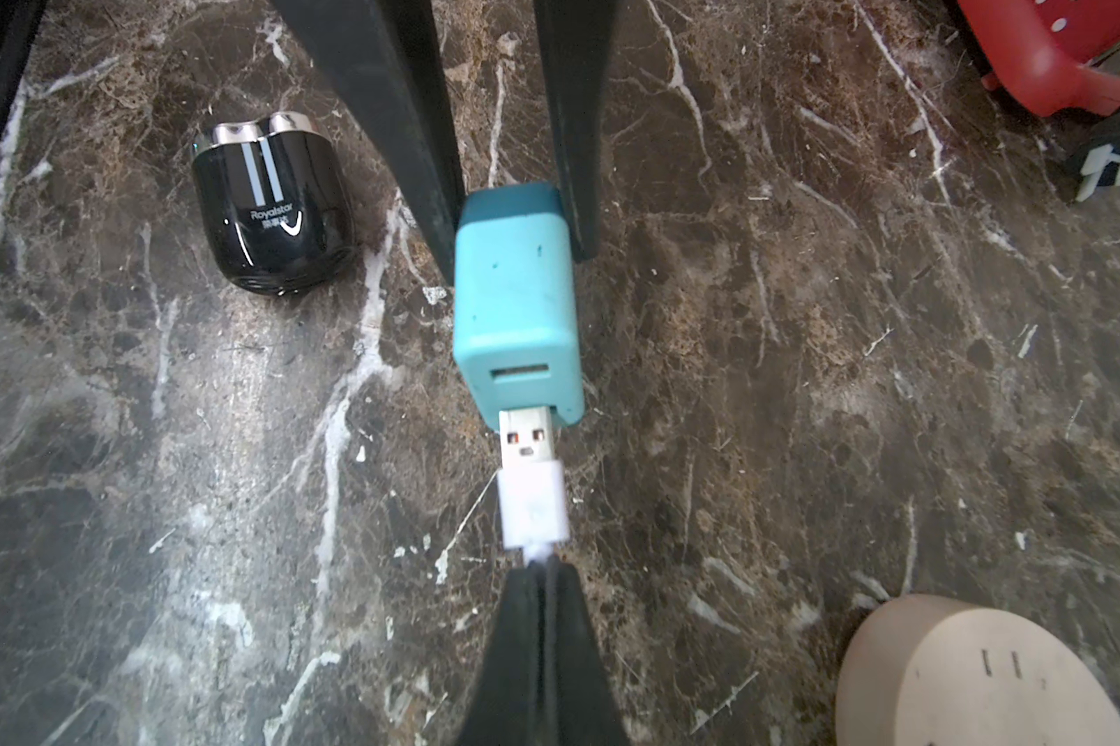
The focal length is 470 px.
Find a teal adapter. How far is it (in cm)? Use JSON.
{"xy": [517, 335], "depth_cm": 9.1}
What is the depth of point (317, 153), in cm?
19.8
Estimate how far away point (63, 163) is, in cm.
21.0
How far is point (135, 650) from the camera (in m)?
0.16
